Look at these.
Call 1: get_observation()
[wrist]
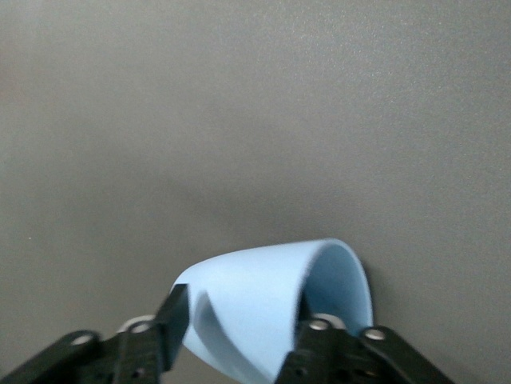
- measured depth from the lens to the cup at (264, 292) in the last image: 13.8 cm.
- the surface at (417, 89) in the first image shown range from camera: 16.7 cm.
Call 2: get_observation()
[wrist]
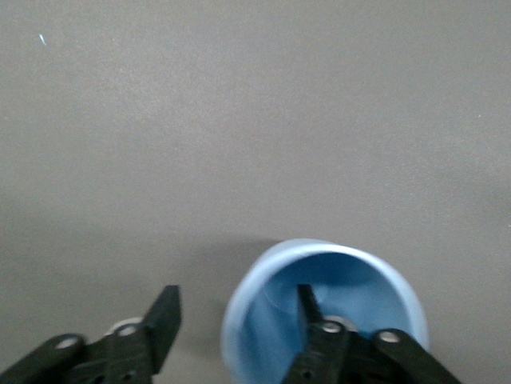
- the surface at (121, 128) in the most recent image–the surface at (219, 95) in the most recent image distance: 7.6 cm.
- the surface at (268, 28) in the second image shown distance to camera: 22.9 cm.
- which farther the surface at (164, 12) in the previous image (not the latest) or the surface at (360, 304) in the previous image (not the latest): The surface at (164, 12) in the previous image (not the latest).
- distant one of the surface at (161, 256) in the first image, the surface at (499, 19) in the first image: The surface at (161, 256) in the first image.
